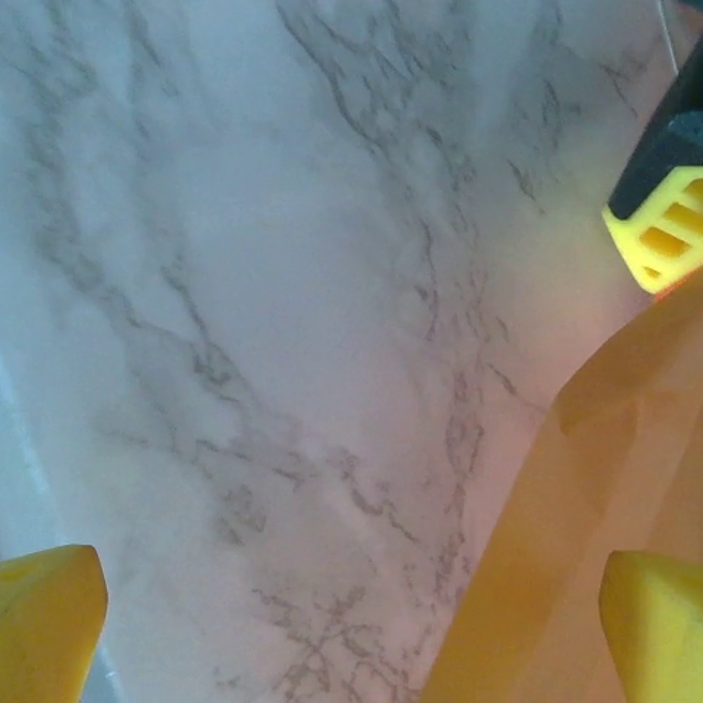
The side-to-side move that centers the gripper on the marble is 1.4 cm to the left.
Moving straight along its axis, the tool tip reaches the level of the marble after 6.8 cm.
